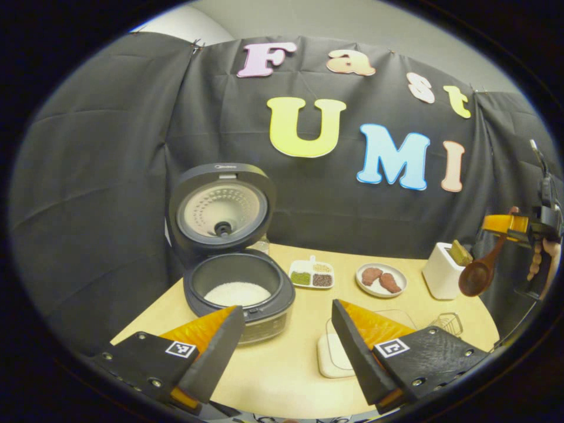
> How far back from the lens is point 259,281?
0.484 meters
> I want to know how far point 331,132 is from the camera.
0.741 meters
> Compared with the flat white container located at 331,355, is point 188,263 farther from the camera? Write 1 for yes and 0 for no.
1
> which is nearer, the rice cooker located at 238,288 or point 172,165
the rice cooker located at 238,288
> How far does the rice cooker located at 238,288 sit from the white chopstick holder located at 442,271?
0.717 meters
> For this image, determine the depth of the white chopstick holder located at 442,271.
0.470 meters
